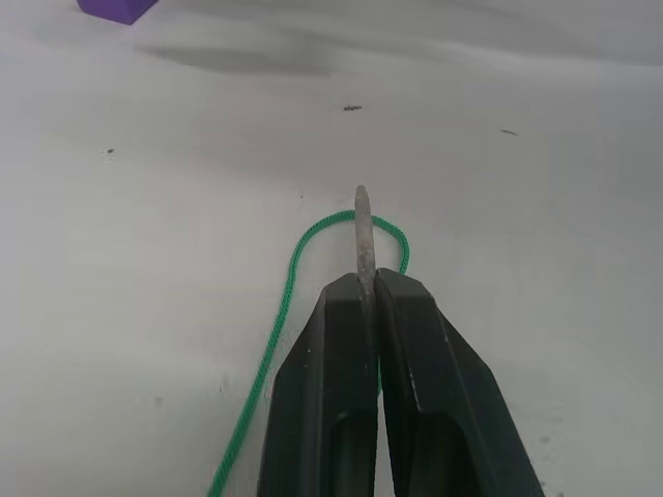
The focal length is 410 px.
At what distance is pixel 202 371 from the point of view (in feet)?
0.376

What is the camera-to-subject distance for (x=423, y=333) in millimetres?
69

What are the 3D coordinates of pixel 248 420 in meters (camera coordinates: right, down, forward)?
(-0.022, 0.046, 0.108)

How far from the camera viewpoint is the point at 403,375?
0.064 metres

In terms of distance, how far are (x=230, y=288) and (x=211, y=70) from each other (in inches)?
4.65

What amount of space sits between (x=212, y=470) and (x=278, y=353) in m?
0.033

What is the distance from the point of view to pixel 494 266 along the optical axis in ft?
0.440

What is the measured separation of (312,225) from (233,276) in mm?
32

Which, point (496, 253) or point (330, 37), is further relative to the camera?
point (330, 37)

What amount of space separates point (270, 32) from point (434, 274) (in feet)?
0.513

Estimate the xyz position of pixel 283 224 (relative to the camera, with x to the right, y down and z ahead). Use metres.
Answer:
(-0.017, -0.008, 0.141)

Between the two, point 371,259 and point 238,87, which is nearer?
point 371,259

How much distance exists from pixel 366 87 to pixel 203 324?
12.6cm

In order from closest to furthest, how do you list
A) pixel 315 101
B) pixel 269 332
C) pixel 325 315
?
1. pixel 325 315
2. pixel 269 332
3. pixel 315 101

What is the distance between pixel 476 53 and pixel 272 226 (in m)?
0.143

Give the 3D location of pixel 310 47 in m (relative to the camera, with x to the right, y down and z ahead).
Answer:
(-0.010, -0.099, 0.202)

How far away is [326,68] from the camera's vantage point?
7.57 inches

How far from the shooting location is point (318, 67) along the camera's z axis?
0.193 metres

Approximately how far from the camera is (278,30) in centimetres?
21.0

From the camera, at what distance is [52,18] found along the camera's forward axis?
0.726 feet

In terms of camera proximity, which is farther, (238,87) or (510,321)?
(238,87)

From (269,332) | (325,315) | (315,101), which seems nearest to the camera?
(325,315)

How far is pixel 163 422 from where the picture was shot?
0.107m
